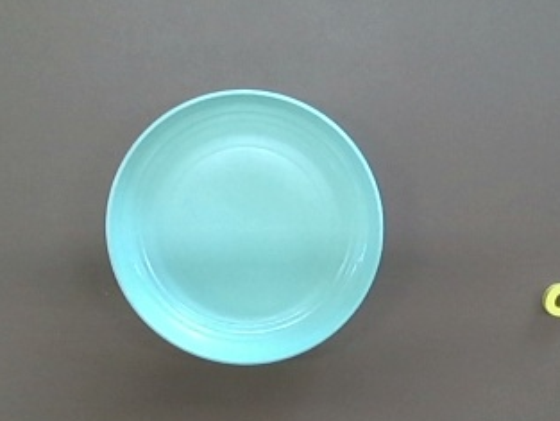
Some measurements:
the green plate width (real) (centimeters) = 19
